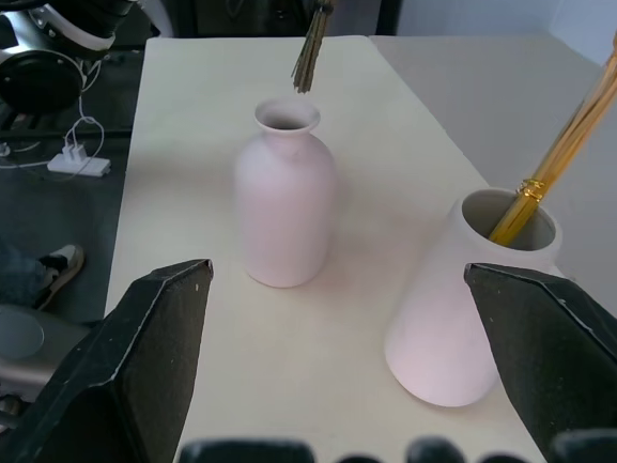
What distance is the spot at pixel <308, 110> from the camera at? -> From where the picture was taken, the spot at pixel <308, 110> is about 290 mm away.
Depth of the spot at pixel <521, 232> from the viewer? -> Looking through the camera, the spot at pixel <521, 232> is about 237 mm away.
Can you tell how far the spot at pixel <56, 282> is from the camera? -> The spot at pixel <56, 282> is at a depth of 1219 mm.
What's the distance to the spot at pixel <482, 267> from the camera position? -> In camera coordinates, the spot at pixel <482, 267> has a depth of 100 mm.
